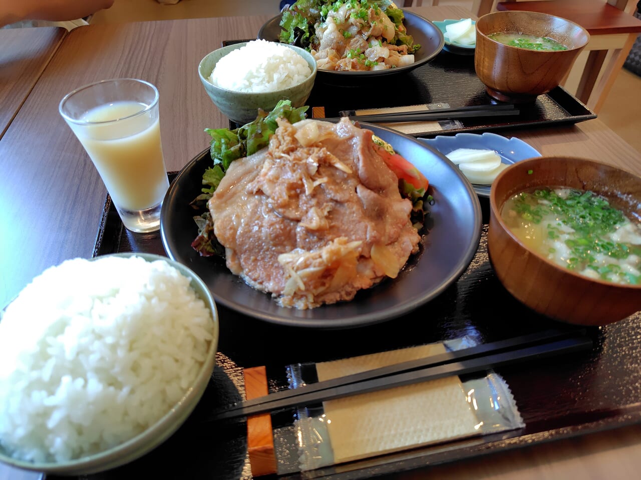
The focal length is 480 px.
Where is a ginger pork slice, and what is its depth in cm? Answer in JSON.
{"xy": [314, 214], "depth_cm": 32.4}
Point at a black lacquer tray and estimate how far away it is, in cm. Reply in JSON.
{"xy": [443, 89], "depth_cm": 55.7}
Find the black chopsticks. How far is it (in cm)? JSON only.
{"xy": [416, 370], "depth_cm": 27.3}
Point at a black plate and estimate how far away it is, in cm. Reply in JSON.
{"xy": [368, 303], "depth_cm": 30.6}
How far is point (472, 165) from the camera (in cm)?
41.5
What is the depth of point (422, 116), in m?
0.480
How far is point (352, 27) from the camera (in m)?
0.569
